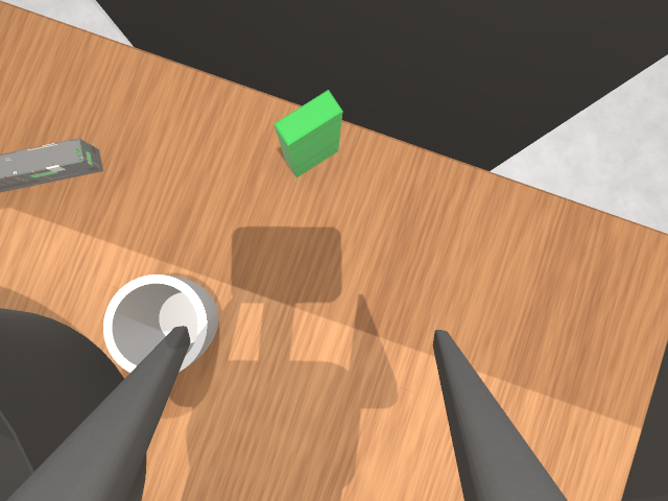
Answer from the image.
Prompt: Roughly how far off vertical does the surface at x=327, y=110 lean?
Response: approximately 90 degrees

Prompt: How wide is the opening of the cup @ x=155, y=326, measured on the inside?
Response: approximately 47 mm

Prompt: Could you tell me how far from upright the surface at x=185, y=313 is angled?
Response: approximately 90 degrees

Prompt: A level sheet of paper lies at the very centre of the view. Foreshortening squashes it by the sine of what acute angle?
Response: approximately 86 degrees

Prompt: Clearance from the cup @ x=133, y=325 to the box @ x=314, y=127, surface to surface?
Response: approximately 92 mm

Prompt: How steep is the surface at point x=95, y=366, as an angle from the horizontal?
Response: approximately 81 degrees

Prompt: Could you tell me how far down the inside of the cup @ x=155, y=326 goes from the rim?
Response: approximately 52 mm

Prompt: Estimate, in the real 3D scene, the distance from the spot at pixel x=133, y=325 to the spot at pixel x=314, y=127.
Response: approximately 159 mm

